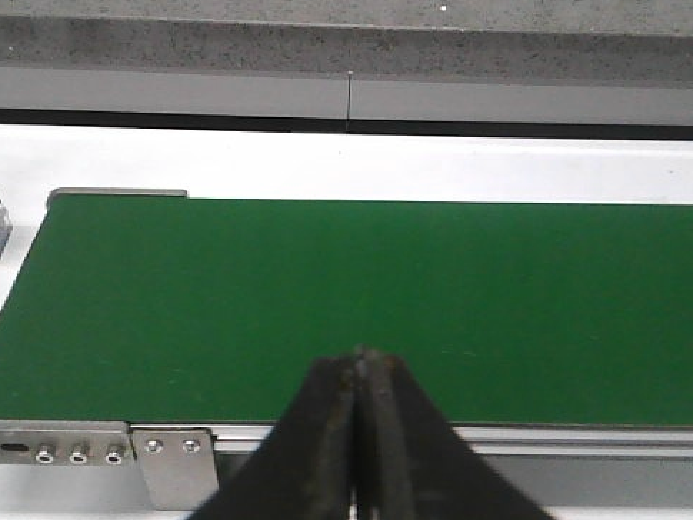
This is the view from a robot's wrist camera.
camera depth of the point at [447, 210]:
40.4cm
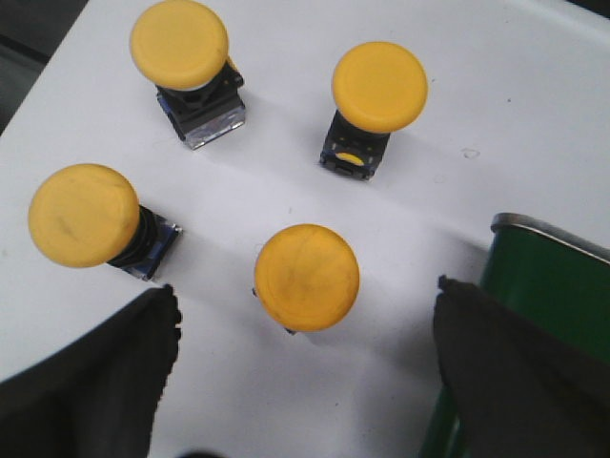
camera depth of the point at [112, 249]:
16.7cm
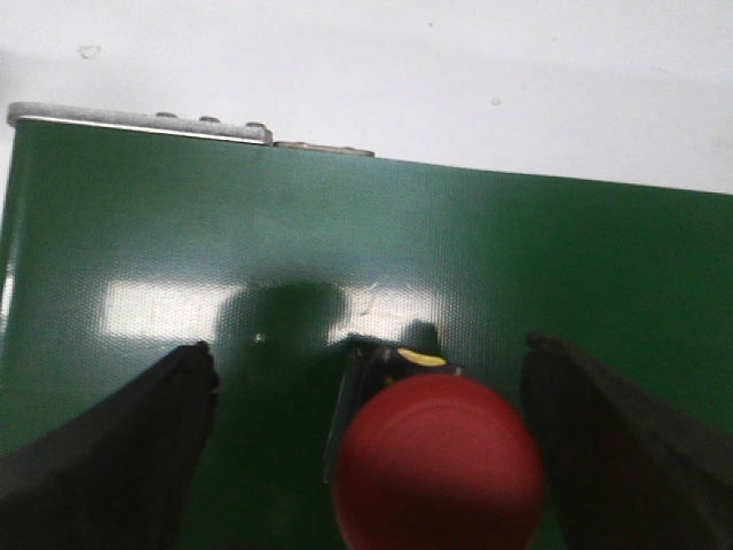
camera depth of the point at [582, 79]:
26.8cm
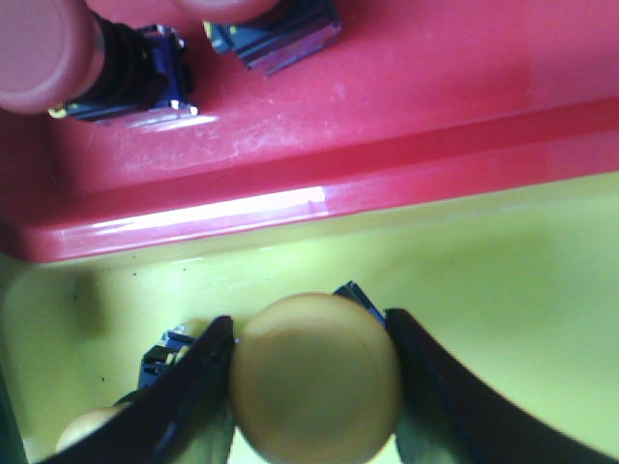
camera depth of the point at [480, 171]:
15.7cm
